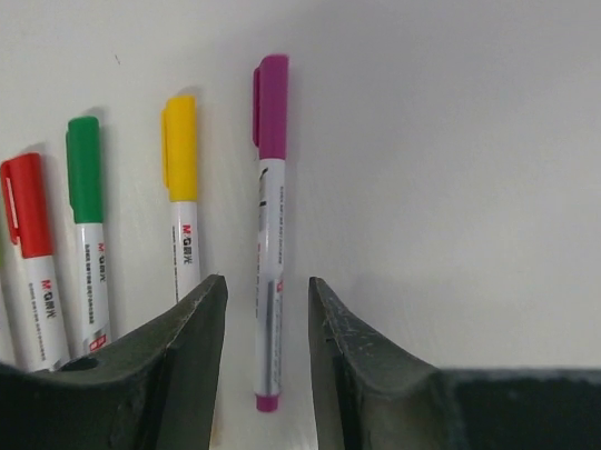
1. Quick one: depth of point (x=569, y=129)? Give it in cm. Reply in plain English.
In this image, the depth of point (x=569, y=129) is roughly 18.7 cm.
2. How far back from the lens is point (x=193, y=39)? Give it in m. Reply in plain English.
From the viewpoint of this photo, point (x=193, y=39) is 0.179 m away.
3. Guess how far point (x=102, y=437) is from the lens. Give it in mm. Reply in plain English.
The range from the camera to point (x=102, y=437) is 53 mm.
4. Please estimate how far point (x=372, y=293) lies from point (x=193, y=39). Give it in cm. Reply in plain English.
The Euclidean distance from point (x=372, y=293) to point (x=193, y=39) measures 12.8 cm.
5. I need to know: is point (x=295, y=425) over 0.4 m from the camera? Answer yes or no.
No.
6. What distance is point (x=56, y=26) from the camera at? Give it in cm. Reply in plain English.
Point (x=56, y=26) has a depth from the camera of 17.6 cm.
